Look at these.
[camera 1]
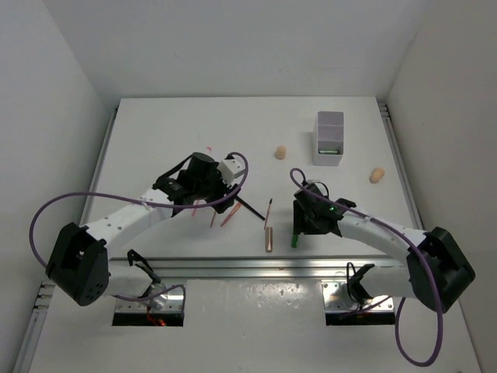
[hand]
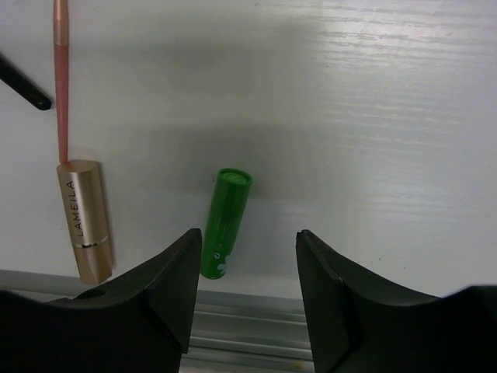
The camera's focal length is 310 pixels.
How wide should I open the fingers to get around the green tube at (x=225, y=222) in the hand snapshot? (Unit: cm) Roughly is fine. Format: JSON {"value_cm": 2}
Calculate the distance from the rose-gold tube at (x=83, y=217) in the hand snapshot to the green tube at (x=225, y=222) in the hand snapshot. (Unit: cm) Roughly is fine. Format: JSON {"value_cm": 8}
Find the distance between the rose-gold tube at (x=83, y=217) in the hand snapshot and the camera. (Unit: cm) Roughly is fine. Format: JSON {"value_cm": 18}
